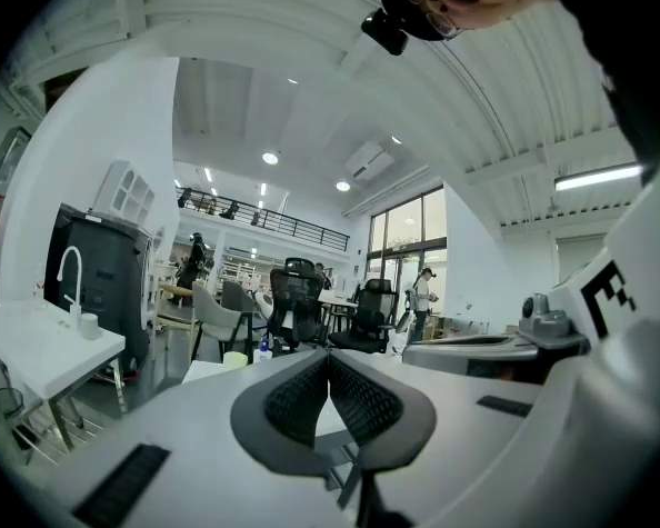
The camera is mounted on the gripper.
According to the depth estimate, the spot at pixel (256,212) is 20.0 feet from the camera.
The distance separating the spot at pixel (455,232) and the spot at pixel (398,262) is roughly 6.9 feet.
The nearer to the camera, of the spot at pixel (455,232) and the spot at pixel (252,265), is the spot at pixel (455,232).
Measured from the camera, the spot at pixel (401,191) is 16.5 feet away.
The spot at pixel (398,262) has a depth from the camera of 17.2 feet.
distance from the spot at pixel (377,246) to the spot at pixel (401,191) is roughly 7.0 feet
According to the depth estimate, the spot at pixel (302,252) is 21.3 feet from the camera.
